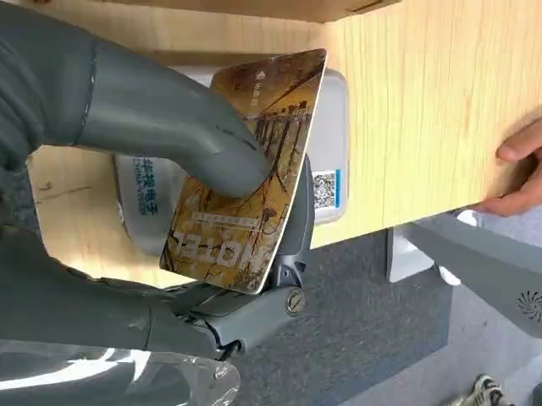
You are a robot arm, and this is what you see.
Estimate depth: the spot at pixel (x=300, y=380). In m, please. About 1.292 metres from the camera.
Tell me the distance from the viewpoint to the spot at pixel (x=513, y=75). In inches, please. Maybe 13.1 inches.
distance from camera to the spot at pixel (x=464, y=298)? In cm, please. Roughly 176.5 centimetres from the viewpoint.
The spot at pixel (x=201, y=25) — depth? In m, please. Maybe 0.182 metres.
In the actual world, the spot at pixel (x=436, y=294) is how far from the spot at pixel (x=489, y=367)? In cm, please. approx 85.7 centimetres
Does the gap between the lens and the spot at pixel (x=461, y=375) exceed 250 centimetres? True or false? False
